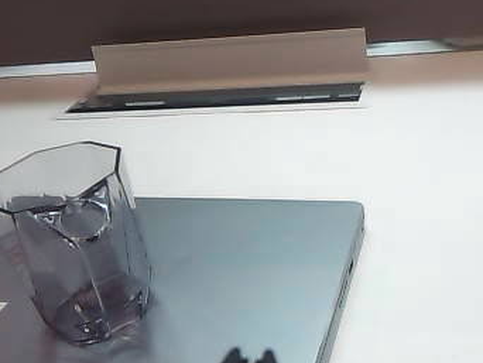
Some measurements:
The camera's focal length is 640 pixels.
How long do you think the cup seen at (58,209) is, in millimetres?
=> approx. 122 millimetres
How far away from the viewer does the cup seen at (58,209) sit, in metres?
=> approx. 0.34 metres
